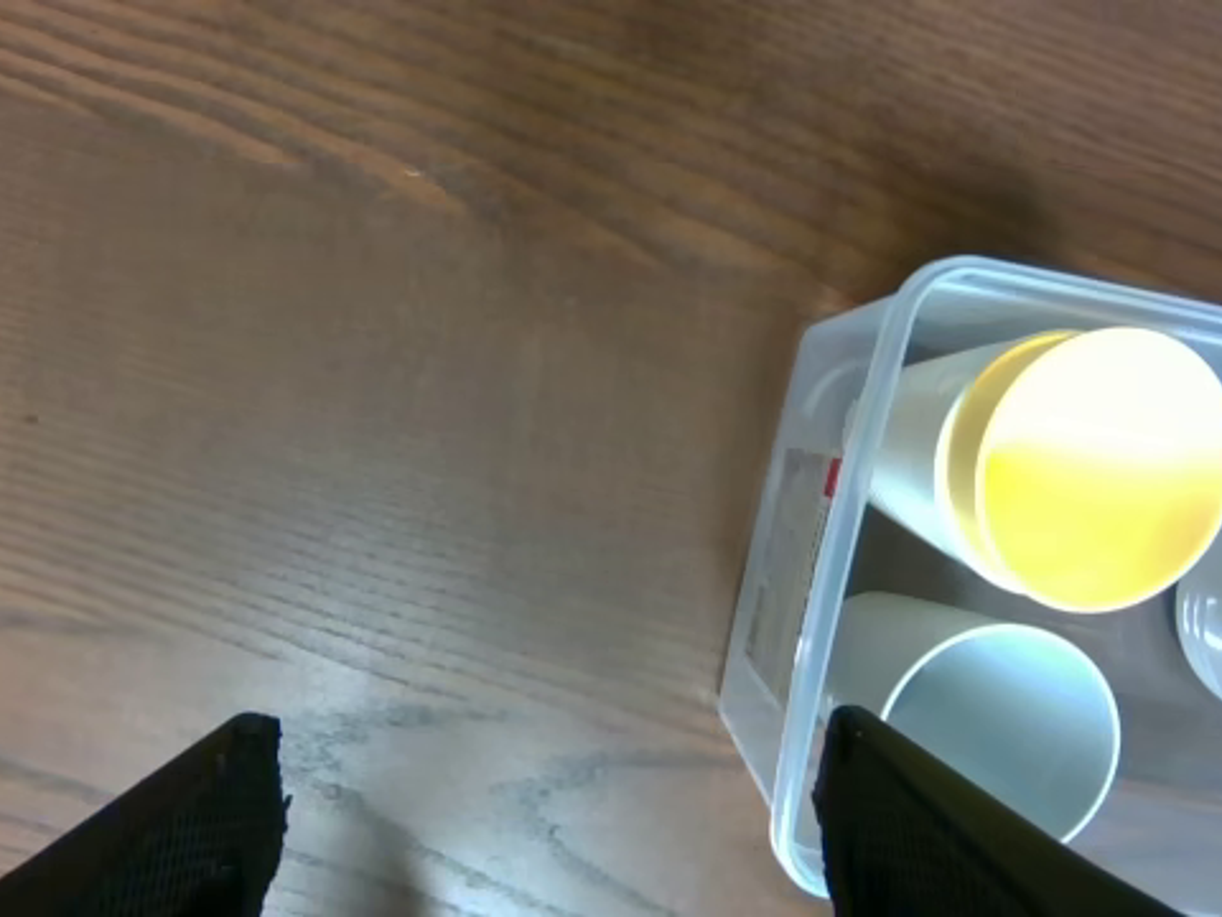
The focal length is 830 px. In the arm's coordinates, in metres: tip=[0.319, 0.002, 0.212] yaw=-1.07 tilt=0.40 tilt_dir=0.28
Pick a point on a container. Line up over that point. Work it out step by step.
Container: at (1207, 831)
Where the gripper would land: (478, 508)
Gap right in the image ~ 0.315 m
Gap up in the image ~ -0.141 m
Image right, in the arm's axes = (cos(yaw), sin(yaw)) = (cos(-1.07), sin(-1.07)) = (0.480, -0.877)
Image up, in the arm's axes = (-sin(yaw), cos(yaw)) = (0.877, 0.480)
Move = gap right * image right + gap up * image up = 0.315 * (0.480, -0.877) + (-0.141) * (0.877, 0.480) = (0.028, -0.344) m
Goal = tip + move = (0.319, 0.002) + (0.028, -0.344) = (0.347, -0.342) m
Distance to move = sqrt(0.028**2 + (-0.344)**2) = 0.345 m
Already lined up (within 0.02 m)? 0.345 >= 0.02, so no
